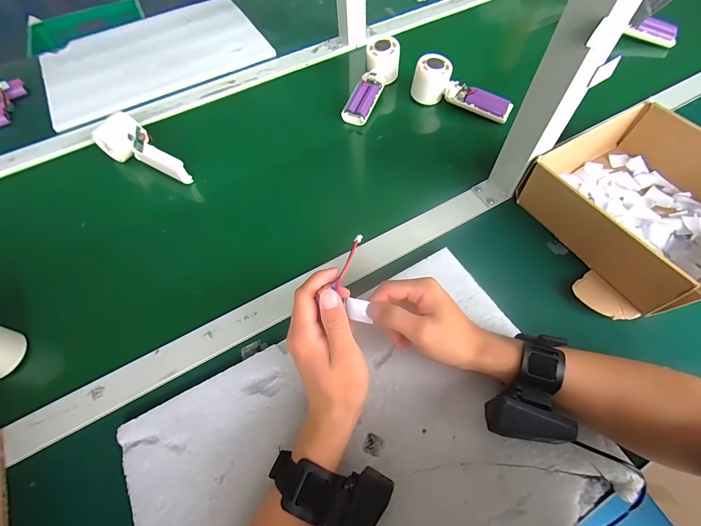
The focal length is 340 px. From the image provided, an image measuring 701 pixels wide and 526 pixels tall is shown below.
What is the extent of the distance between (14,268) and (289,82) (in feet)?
1.74

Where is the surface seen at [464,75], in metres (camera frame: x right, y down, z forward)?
(0.399, -0.658, 1.177)

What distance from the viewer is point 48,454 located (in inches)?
12.82

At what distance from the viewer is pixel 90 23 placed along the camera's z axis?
1.50 m

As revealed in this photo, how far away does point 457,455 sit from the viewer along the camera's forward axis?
30.9cm

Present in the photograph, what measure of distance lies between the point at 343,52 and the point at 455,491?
0.72 meters

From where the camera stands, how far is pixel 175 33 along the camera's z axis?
68.5cm

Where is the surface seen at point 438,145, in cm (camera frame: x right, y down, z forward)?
(15.6, -20.7, 59.2)

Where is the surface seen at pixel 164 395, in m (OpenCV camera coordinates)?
(-0.193, 0.136, 0.346)

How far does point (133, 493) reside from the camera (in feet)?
0.99

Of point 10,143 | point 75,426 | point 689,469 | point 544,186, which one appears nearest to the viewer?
point 689,469

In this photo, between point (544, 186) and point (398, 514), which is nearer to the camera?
point (398, 514)

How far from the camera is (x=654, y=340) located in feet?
1.19

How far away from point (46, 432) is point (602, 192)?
2.286 ft

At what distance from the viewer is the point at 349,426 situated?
0.28 meters

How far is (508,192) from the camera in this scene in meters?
0.45

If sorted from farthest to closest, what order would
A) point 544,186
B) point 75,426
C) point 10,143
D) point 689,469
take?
point 10,143
point 544,186
point 75,426
point 689,469

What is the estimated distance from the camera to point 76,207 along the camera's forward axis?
1.856 feet

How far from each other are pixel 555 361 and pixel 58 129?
0.79 meters

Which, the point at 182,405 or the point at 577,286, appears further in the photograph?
the point at 577,286

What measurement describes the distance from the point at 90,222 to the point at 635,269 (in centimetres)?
78.9

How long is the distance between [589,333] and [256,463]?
37.2 centimetres
